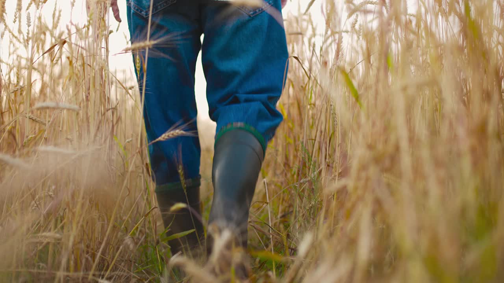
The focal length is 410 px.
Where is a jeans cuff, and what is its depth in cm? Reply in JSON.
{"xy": [245, 128], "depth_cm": 118.3}
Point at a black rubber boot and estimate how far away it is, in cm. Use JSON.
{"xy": [234, 182], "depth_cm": 107.9}
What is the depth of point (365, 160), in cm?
75.4
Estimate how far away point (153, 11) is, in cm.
132.7
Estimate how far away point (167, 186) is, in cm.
149.4
